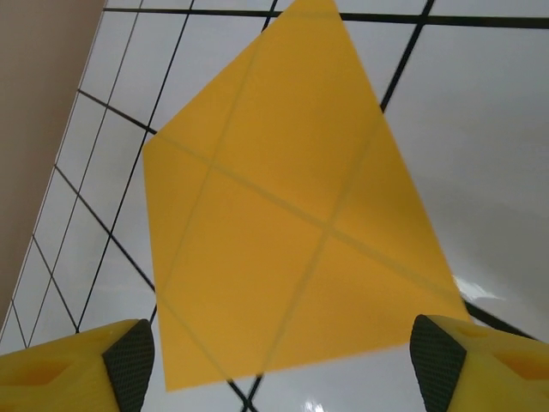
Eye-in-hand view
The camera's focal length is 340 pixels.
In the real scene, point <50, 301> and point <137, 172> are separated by 20.8cm, point to point.
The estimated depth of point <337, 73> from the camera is 16.9cm.
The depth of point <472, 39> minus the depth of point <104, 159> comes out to -20.6cm.
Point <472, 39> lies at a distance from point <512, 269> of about 8.7cm.
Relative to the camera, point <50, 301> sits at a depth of 37.4cm.
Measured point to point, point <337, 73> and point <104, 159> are 26.2cm apart.
